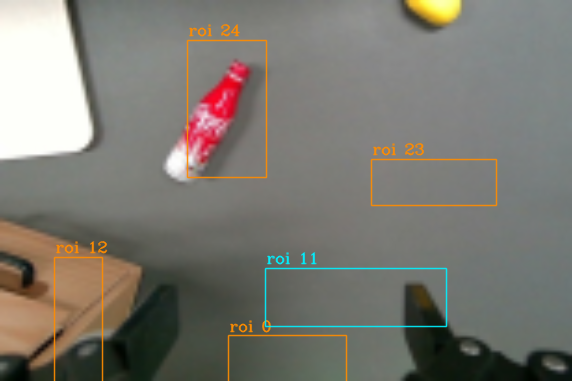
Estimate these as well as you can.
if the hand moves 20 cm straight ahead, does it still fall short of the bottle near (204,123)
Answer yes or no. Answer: yes
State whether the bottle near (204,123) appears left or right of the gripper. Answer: To grasp the bottle near (204,123), the jaws have to slide left.
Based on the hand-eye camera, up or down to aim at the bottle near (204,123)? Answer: To line up on the bottle near (204,123), the camera view shows the gripper should go up.
